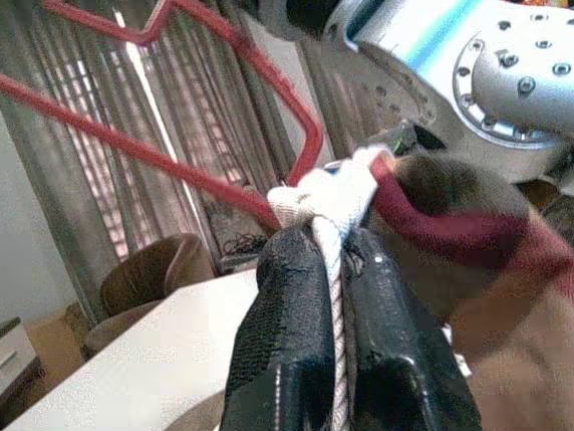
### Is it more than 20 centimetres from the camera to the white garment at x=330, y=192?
No

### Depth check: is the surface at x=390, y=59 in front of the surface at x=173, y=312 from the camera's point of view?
Yes

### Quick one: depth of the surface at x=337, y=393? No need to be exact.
Close to 7 centimetres.

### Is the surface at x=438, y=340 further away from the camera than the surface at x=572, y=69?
No

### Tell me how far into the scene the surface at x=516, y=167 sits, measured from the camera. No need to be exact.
Maybe 14 centimetres.

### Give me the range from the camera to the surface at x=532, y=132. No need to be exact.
I'd say 14 centimetres.

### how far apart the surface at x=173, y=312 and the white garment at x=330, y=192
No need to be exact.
Around 81 centimetres.

